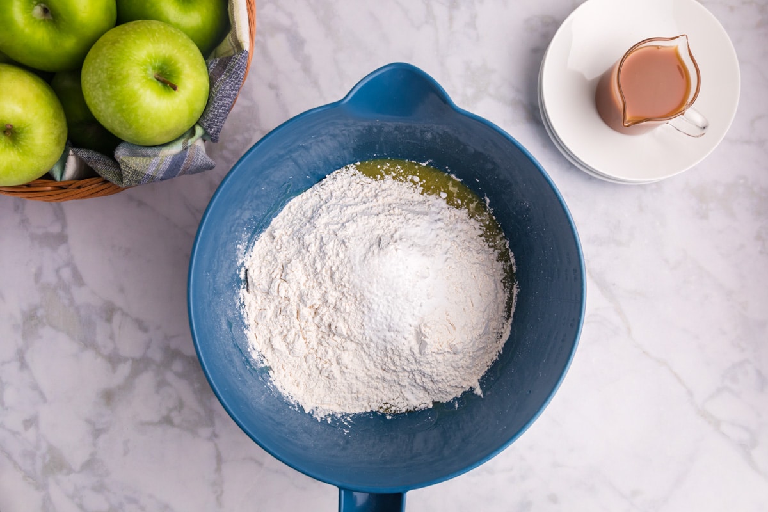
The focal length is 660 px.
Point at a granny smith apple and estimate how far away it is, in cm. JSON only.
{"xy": [145, 81], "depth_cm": 39.5}
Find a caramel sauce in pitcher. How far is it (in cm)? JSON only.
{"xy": [646, 87], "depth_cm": 47.6}
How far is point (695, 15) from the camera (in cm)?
48.6
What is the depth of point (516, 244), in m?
0.478
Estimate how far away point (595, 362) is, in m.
0.504
